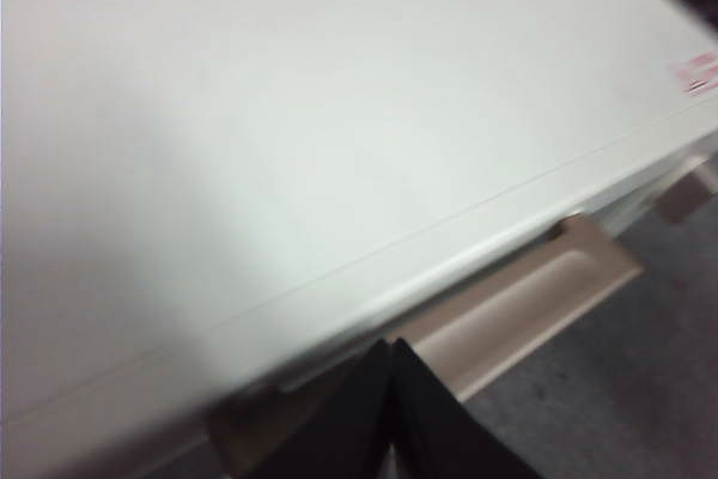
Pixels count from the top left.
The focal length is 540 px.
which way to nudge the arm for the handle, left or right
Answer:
Right.
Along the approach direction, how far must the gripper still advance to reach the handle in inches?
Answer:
0.9 in.
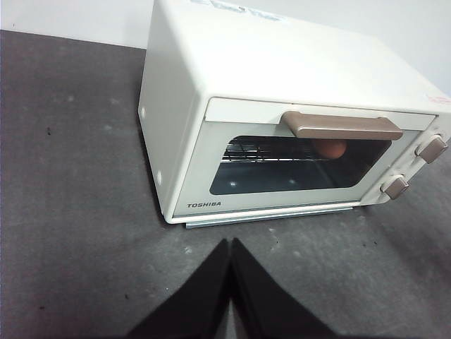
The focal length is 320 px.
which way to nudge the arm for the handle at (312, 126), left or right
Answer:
Right.
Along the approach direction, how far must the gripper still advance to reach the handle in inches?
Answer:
6.6 in.
